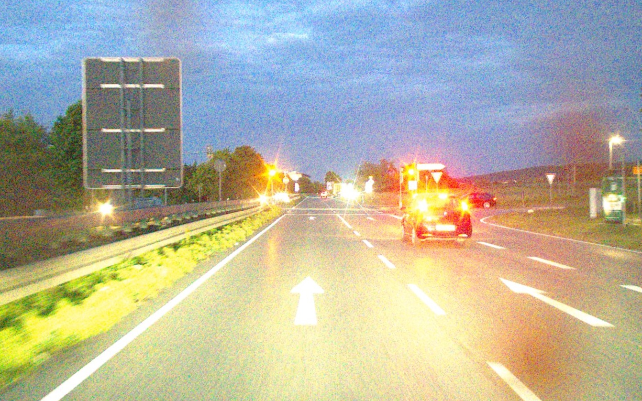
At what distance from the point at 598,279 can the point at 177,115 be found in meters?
11.7

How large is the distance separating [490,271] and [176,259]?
5959 millimetres

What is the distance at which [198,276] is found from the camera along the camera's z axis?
13.8 m

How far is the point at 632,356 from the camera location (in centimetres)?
723

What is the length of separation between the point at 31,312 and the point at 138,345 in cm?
112

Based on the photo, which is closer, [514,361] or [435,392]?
[435,392]

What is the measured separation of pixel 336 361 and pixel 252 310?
3064mm

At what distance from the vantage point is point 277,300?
10873 millimetres

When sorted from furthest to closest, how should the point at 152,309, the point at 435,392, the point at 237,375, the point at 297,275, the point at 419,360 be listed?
1. the point at 297,275
2. the point at 152,309
3. the point at 419,360
4. the point at 237,375
5. the point at 435,392

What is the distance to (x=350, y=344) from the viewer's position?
25.5ft

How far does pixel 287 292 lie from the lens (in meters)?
11.7

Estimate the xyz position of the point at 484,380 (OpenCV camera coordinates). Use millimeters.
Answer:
(1334, 1404, 6287)

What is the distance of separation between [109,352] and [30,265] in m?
1.74

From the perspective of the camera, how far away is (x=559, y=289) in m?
12.2

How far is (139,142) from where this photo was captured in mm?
20417

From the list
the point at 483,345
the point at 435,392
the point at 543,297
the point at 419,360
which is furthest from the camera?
the point at 543,297

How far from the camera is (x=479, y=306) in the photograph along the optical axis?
10356 millimetres

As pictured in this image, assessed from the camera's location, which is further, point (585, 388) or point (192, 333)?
point (192, 333)

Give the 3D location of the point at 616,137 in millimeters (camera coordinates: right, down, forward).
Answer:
(14416, -2898, 37378)

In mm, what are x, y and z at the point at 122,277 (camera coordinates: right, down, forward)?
(-2679, 994, 10451)

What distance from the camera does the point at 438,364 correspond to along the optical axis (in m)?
6.89

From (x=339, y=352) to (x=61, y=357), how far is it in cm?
255

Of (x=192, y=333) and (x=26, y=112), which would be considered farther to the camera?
(x=26, y=112)
